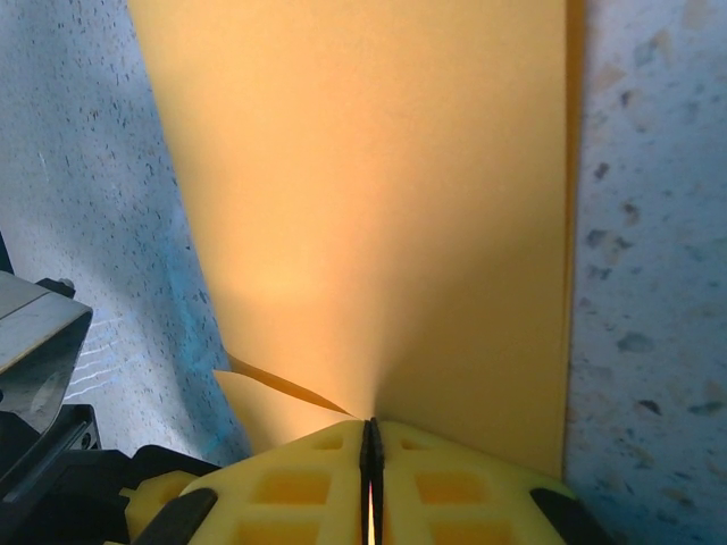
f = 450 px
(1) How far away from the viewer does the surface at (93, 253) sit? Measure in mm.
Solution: About 228 mm.
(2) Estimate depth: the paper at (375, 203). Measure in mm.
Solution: About 77 mm.
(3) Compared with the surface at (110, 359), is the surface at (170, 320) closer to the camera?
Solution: Yes.
